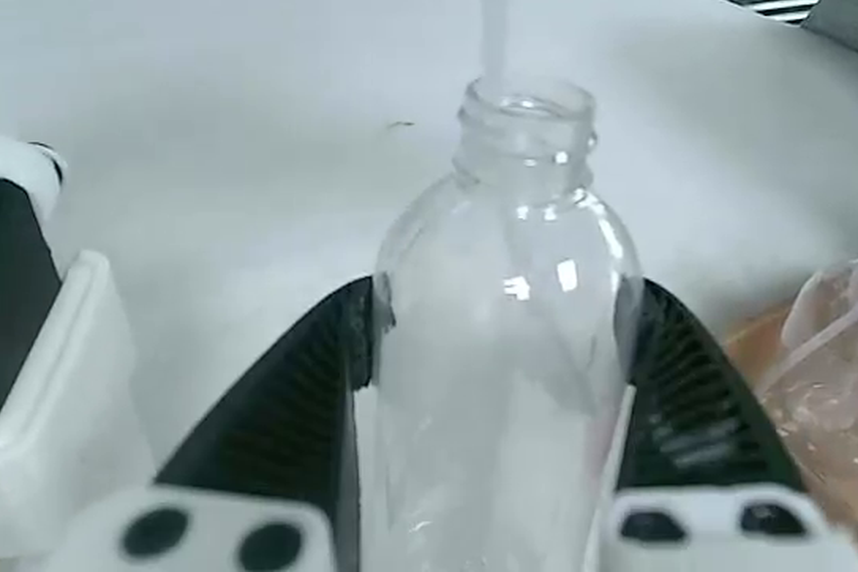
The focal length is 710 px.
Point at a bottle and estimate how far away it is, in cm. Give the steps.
Location: (509, 275)
Edges: (378, 323), (636, 329)
Size in the image = sqrt((636 - 378)^2 + (329 - 323)^2) = 258 px
Physical size: about 4.8 cm
Distance = focal length * physical size / size in the image = 710 * 4.8 / 258 = 13.2 cm
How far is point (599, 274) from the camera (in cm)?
12.9
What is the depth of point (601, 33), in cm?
51.4
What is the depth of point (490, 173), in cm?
12.6
